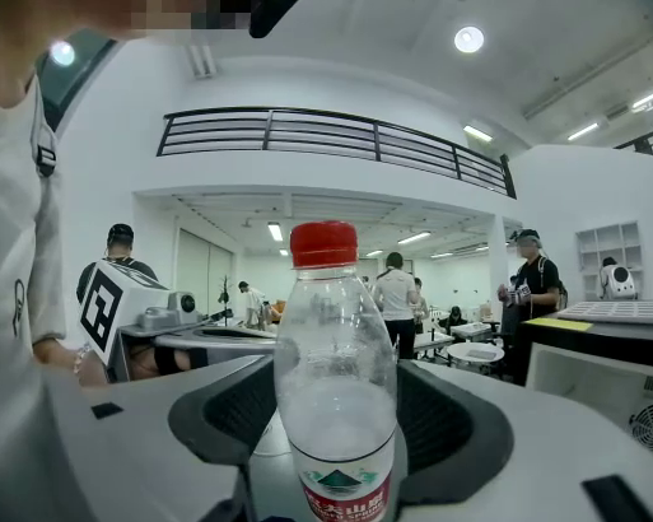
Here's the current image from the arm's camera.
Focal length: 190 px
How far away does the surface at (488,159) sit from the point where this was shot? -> Roughly 2905mm.
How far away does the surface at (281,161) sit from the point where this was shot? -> Roughly 2060mm.
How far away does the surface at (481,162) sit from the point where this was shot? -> Roughly 2947mm.
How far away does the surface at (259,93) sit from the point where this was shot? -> Roughly 2369mm.
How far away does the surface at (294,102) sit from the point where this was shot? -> Roughly 2454mm.
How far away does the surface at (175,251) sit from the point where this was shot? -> Roughly 2915mm.
